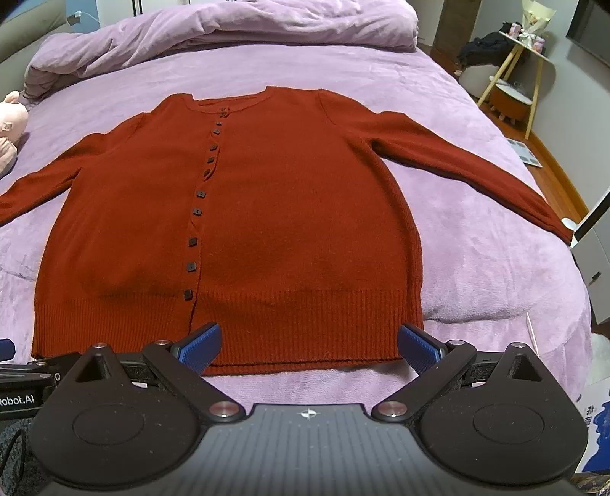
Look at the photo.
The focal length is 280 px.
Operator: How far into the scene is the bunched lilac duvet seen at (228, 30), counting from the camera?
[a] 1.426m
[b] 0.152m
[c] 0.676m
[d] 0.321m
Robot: c
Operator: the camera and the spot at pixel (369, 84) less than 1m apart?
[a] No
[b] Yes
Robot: b
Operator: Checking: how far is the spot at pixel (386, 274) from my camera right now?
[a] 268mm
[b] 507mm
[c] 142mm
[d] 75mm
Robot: a
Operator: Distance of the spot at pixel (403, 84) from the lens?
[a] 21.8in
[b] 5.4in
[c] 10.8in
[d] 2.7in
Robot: a
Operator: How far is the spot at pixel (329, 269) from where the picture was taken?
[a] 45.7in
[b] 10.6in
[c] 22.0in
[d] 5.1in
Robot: b
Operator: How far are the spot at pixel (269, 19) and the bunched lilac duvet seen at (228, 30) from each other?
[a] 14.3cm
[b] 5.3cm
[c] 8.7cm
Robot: a
